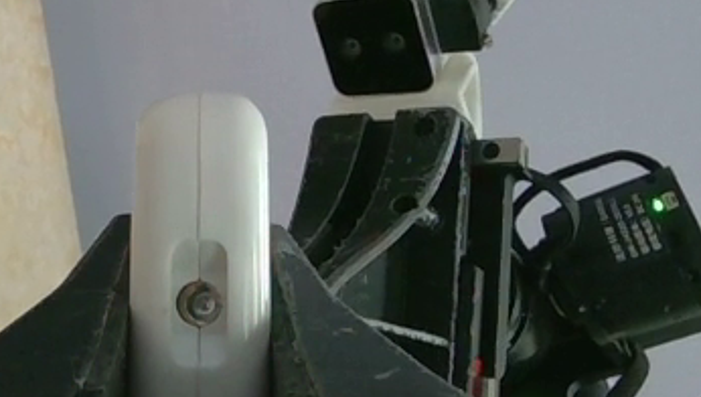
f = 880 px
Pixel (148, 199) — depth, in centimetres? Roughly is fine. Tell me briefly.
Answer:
Looking through the camera, pixel (148, 199) is about 10cm away.
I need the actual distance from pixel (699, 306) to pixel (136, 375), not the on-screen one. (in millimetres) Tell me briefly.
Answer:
The distance of pixel (699, 306) from pixel (136, 375) is about 287mm.
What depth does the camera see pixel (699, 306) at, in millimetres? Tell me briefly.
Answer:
Pixel (699, 306) sits 345mm from the camera.
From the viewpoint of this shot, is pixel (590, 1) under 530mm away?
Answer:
No
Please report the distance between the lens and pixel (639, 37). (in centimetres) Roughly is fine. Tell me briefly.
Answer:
Measured from the camera, pixel (639, 37) is 84cm away.
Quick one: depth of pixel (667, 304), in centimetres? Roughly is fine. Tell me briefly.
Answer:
Seen from the camera, pixel (667, 304) lies at a depth of 35cm.
